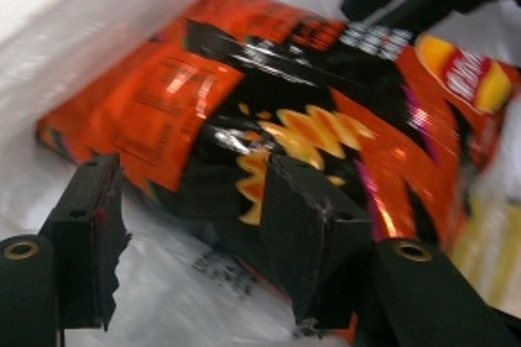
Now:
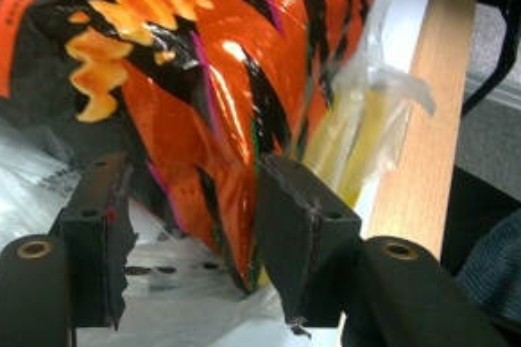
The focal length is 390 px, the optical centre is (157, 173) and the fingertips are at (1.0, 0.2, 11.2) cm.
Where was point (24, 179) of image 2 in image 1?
[181, 262]
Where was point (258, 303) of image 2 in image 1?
out of view
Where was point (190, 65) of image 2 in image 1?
[356, 191]
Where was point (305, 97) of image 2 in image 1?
[453, 220]
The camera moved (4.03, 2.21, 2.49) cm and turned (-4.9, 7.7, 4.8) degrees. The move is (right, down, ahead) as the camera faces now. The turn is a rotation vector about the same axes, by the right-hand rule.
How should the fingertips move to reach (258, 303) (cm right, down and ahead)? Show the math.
Same point in image 1: out of view, so can't triangulate
Depth by eye ≈ 14.1 cm
Right of the camera = (x - centre x) · depth / focal length = (258 - 157) · 14.1 / 390 = 3.7 cm
Down from the camera = (y - centre y) · depth / focal length = (303 - 173) · 14.1 / 390 = 4.7 cm
Offset = (right, down, depth) - fingertips = (3.7, 4.7, 14.1) - (1.0, 0.2, 11.2) = (2.7, 4.5, 2.9) cm
Between the fingers? no
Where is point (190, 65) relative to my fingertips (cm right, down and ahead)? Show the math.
Same point in image 1: (356, 191)
Lens distortion: small
With the camera's turn undone = (356, 191) rotated by (4.9, -7.7, -4.8) degrees = (293, 144)
Disparity in x = 293 - 190 = 103 px
Pixels from centre = 293 - 157 = 136 px
Depth = (focal length · move right - pixels from centre · move ahead) / disparity = (390 · 4.03 - 136 · 2.49) / 103 = (1571.7 - 338.64) / 103 = 1233.06 / 103 = 12.0 cm
Right of the camera = (x - centre x) · depth / focal length = (190 - 157) · 12.0 / 390 = 1.0 cm
Down from the camera = (y - centre y) · depth / focal length = (65 - 173) · 12.0 / 390 = -3.3 cm
Offset = (right, down, depth) - fingertips = (1.0, -3.3, 12.0) - (1.0, 0.2, 11.2) = (0.0, -3.5, 0.8) cm
Between the fingers? no
